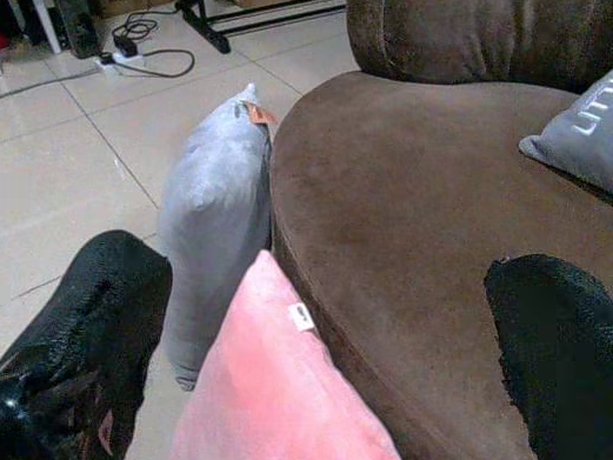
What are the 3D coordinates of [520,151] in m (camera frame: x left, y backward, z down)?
(-0.228, -0.513, -0.084)

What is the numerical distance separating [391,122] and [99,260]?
1.695 feet

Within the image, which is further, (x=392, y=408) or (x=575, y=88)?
(x=575, y=88)

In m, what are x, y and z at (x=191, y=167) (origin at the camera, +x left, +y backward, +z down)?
(0.134, -0.553, -0.072)

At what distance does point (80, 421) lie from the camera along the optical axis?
0.207 feet

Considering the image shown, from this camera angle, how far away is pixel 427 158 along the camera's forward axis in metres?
0.51

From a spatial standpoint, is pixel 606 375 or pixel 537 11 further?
pixel 537 11

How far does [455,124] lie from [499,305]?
0.49 meters

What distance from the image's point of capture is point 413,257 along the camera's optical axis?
1.385 ft

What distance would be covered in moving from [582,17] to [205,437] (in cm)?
68.7

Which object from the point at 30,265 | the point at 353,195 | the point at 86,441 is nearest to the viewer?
the point at 86,441

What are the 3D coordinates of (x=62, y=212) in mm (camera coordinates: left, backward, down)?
(549, -1062, -40)

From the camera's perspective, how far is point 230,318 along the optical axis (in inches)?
19.18

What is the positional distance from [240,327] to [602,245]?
0.33 metres

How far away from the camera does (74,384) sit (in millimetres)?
62

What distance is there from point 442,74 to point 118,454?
69.2 cm

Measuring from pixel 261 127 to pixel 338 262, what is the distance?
0.892ft

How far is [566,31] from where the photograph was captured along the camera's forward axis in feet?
2.12

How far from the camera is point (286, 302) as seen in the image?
46.8cm

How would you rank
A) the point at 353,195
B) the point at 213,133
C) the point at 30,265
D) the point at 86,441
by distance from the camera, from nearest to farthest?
the point at 86,441
the point at 353,195
the point at 213,133
the point at 30,265

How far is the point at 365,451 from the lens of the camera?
350mm

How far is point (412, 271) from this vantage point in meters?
0.41

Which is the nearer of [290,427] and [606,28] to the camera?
[290,427]
